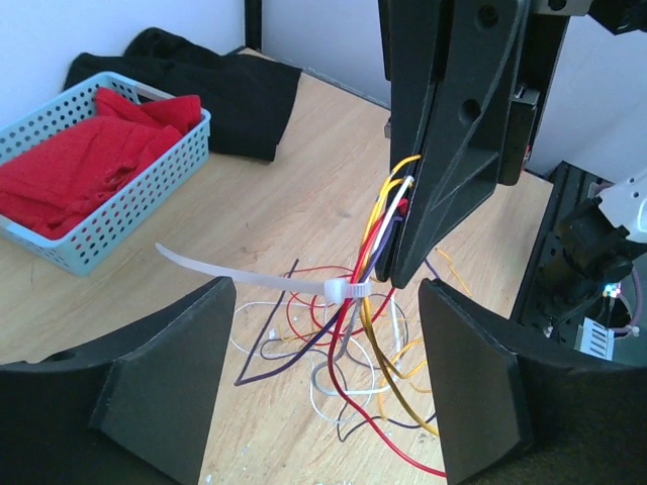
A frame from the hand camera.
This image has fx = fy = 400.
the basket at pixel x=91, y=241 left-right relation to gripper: Left
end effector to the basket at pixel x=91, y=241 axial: 0.22 m
